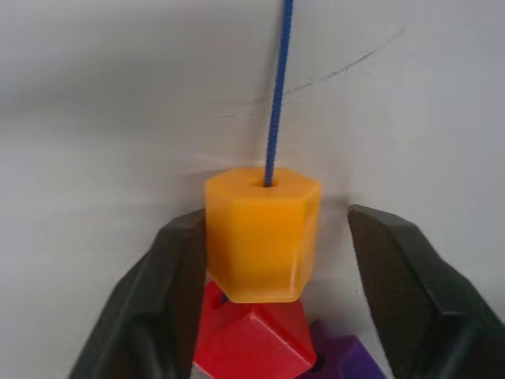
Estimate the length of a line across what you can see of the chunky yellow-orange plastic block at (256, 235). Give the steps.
Real size ≈ 3.0 cm
Endpoints: (207, 235), (316, 235)
Size in the image = 316 - 207 = 109 px
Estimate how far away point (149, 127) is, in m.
0.095
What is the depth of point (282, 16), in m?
0.085
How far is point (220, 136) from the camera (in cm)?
9.7
